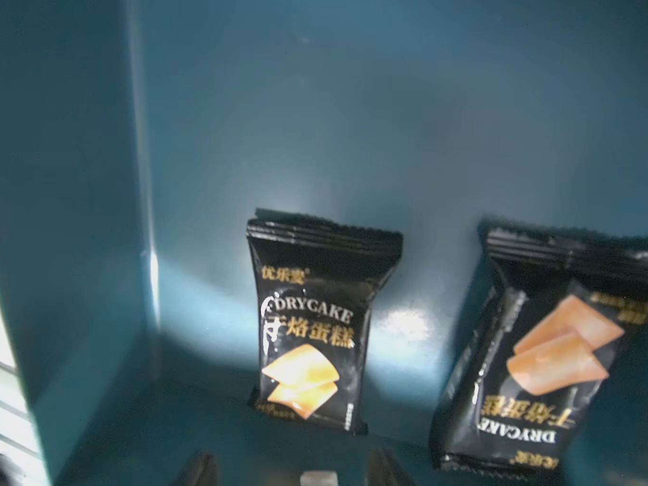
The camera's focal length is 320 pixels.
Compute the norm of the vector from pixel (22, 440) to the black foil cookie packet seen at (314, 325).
21.7 cm
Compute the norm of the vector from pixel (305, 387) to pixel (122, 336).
7.5 cm
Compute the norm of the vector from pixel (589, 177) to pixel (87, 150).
15.1 cm
